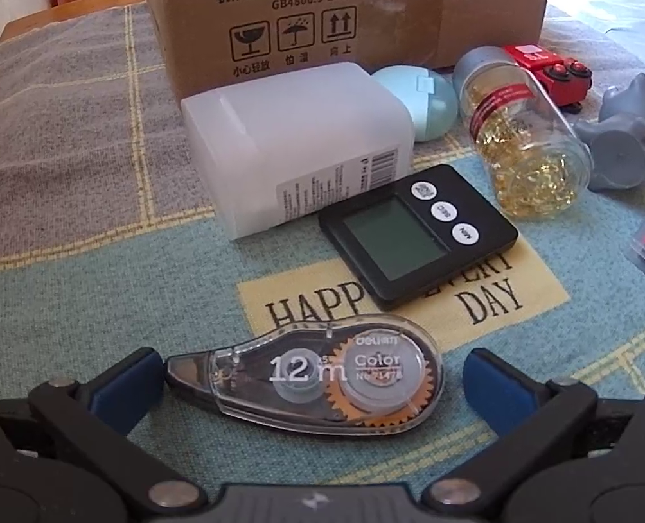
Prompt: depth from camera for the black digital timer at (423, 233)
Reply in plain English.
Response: The depth of the black digital timer at (423, 233) is 18.5 cm.

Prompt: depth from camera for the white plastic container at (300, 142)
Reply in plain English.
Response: The depth of the white plastic container at (300, 142) is 17.1 cm.

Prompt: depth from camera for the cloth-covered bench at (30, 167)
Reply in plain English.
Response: The depth of the cloth-covered bench at (30, 167) is 20.6 cm.

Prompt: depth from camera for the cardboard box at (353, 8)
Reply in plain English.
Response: The depth of the cardboard box at (353, 8) is 22.2 cm.

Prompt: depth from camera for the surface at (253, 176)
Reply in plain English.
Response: The depth of the surface at (253, 176) is 16.6 cm.

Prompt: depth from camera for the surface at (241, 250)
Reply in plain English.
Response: The depth of the surface at (241, 250) is 18.9 cm.

